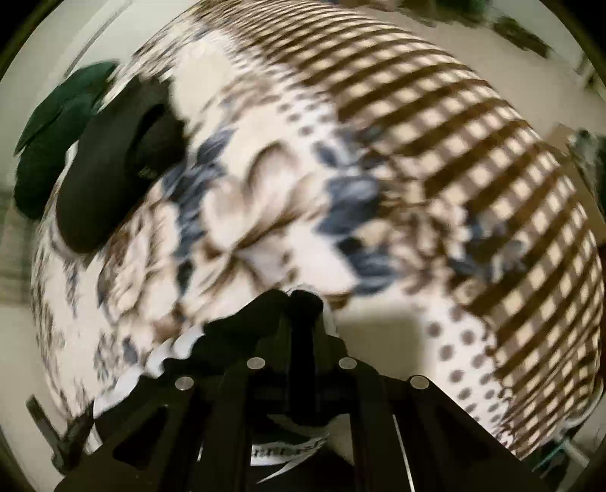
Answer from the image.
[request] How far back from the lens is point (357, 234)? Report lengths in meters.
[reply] ~0.161 m
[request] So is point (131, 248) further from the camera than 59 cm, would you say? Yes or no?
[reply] no
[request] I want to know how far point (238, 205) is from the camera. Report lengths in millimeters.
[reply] ~193 mm
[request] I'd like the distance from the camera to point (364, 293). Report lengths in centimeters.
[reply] ~15.5 cm
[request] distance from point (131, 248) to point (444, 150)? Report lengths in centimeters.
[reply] ~35.2 cm
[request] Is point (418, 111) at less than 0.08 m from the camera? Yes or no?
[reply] no
